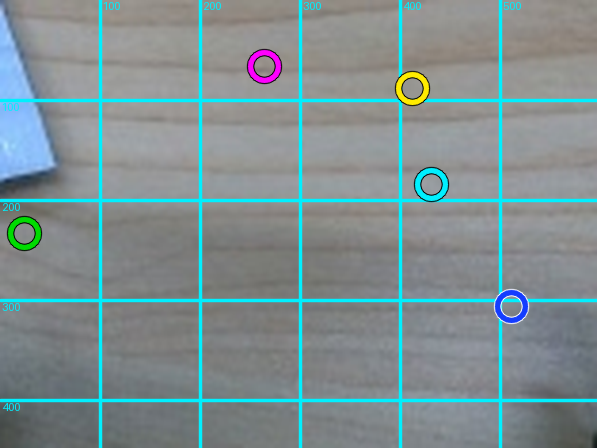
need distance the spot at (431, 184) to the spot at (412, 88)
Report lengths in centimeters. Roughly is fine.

2

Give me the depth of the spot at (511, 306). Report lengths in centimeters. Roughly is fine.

11

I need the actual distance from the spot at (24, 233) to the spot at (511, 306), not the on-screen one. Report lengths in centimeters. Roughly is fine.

7

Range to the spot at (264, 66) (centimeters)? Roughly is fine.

13

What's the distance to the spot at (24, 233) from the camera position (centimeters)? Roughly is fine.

11

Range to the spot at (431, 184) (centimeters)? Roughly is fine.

12

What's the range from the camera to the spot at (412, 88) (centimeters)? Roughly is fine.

13

